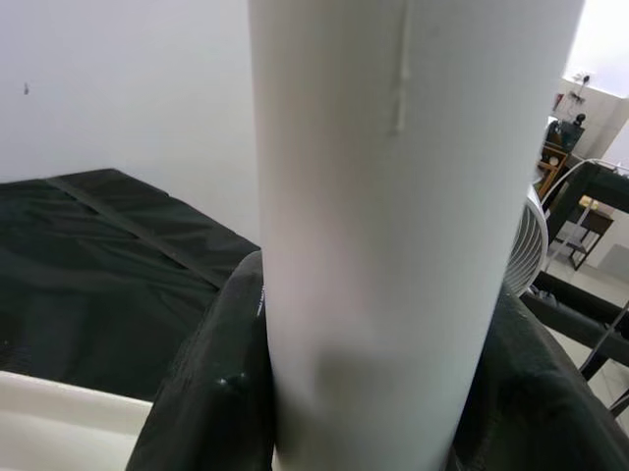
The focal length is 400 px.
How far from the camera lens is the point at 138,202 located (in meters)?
0.581

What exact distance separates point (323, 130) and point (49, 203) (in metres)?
0.560

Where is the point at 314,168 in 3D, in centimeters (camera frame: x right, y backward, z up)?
(-0.1, -5.2, 0.9)

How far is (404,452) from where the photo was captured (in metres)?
0.060

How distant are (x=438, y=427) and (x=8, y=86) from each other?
21.22 inches

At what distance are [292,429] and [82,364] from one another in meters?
0.350

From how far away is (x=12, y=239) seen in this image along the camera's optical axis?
0.450m

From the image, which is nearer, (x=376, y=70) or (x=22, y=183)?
(x=376, y=70)

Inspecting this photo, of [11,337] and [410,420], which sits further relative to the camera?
[11,337]

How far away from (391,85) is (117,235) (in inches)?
21.48

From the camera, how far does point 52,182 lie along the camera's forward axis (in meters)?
0.512

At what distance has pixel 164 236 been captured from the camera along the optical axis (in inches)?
21.33

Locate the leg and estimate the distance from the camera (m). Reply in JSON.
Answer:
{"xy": [403, 225], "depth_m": 0.051}

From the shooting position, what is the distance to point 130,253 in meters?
0.503

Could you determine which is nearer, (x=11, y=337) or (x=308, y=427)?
(x=308, y=427)

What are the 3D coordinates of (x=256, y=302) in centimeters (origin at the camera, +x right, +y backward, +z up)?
(-1.1, -6.8, -1.2)

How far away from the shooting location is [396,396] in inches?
2.17

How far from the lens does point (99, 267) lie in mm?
462
